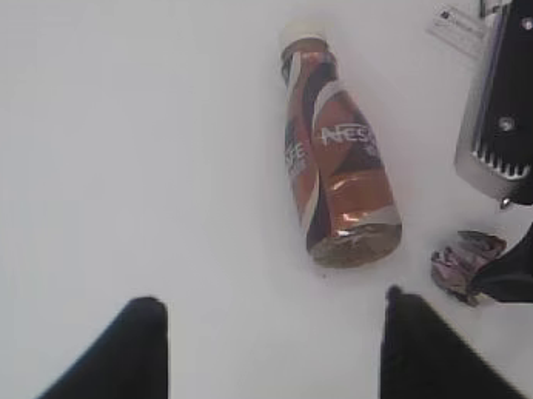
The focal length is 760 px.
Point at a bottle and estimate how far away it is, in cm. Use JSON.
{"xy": [347, 213], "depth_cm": 42.1}
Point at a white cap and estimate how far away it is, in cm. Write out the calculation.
Location: (307, 28)
Endpoints: (279, 36), (325, 26)
Apparent span = √((325 − 279)² + (36 − 26)²) = 47 px
Physical span ≈ 3.1 cm
Depth = focal length × physical span ÷ apparent span = 760 × 3.1 ÷ 47 = 50.1 cm
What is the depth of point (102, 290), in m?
0.464
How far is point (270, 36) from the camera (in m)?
0.548
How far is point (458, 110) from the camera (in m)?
0.514
